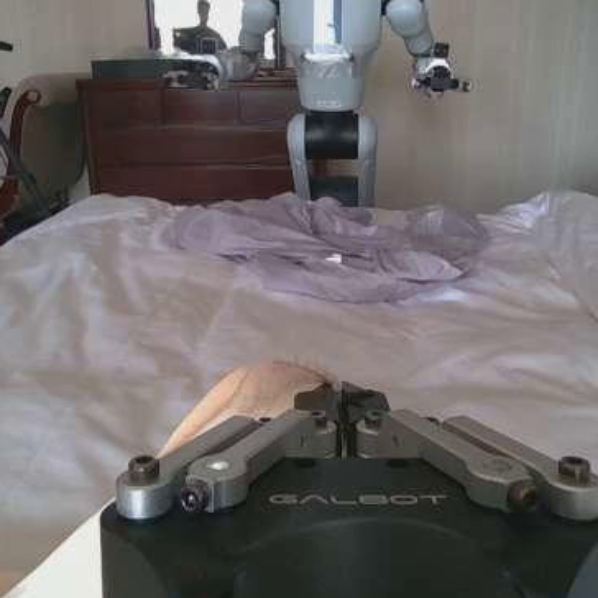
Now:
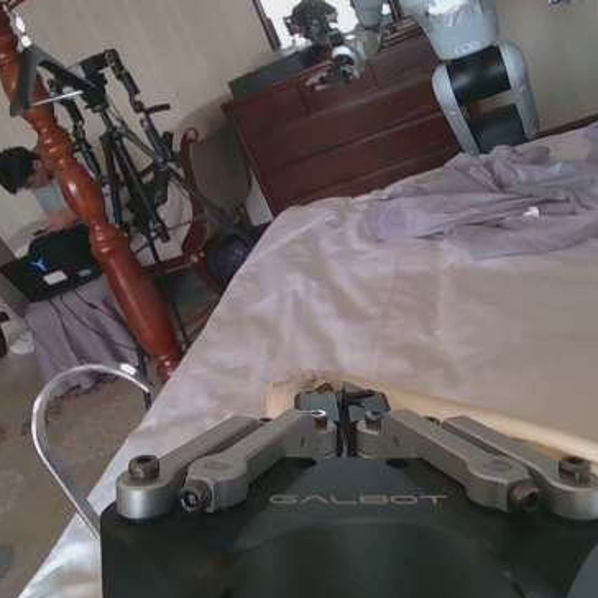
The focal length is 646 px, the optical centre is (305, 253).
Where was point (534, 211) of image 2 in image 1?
[337, 258]
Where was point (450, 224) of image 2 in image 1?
[254, 250]
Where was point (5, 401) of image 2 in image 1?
out of view
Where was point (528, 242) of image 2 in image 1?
[321, 286]
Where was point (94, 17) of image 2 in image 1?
out of view
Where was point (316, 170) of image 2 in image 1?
[152, 180]
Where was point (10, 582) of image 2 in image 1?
out of view
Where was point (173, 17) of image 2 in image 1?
out of view
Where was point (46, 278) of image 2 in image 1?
out of view
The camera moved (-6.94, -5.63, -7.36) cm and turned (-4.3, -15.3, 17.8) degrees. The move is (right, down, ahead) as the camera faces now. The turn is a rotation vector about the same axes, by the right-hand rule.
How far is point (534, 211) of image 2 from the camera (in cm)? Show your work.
In image 1: (337, 258)
Lens distortion: small
Corrected for the turn = (337, 258) rotated by (4.3, 15.3, -17.8) degrees = (506, 171)
Disparity in y = 171 - 211 = -40 px
Pixels from centre = 171 - 253 = -82 px
Depth = (focal length * move down - pixels from centre * move ahead) / disparity = (646 * (-5.63) - (-82) * (-7.36)) / (-40) = (-3636.98 - 603.52) / (-40) = -4240.5 / (-40) = 106.0 cm
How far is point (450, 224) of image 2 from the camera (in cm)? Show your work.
In image 1: (254, 250)
Lens distortion: small
Corrected for the turn = (254, 250) rotated by (4.3, 15.3, -17.8) degrees = (419, 190)
Disparity in y = 190 - 224 = -34 px
Pixels from centre = 190 - 253 = -63 px
Depth = (focal length * move down - pixels from centre * move ahead) / disparity = (646 * (-5.63) - (-63) * (-7.36)) / (-34) = (-3636.98 - 463.68) / (-34) = -4100.66 / (-34) = 120.6 cm
